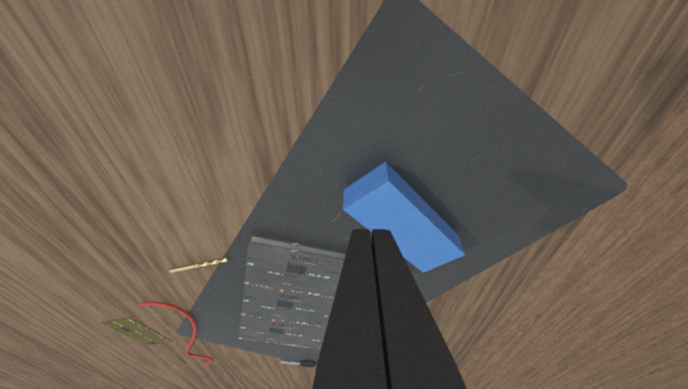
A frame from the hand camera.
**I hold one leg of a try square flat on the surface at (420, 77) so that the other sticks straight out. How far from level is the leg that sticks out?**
90°

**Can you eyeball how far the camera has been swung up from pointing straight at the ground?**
42°

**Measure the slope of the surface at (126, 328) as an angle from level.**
0°

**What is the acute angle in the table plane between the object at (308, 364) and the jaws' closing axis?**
8°

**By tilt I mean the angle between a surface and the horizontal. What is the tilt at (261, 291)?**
0°

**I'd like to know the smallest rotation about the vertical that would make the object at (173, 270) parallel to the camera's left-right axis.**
19°

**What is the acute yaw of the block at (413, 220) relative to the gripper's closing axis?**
47°

